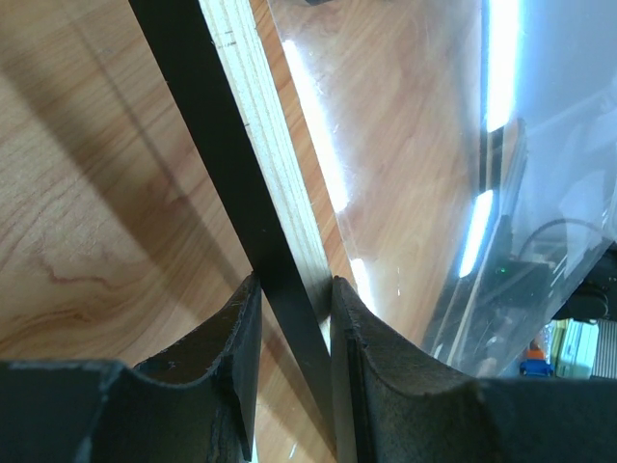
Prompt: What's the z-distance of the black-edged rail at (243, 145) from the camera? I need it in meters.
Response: 0.099 meters

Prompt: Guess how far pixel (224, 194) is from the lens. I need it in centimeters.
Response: 11.2 centimeters

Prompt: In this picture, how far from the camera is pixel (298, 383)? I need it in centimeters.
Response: 21.4 centimeters

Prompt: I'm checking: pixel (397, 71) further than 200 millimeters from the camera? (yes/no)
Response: yes

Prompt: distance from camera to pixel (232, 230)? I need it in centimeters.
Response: 17.0 centimeters

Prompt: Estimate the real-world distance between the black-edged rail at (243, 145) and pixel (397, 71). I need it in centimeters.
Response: 22.2 centimeters

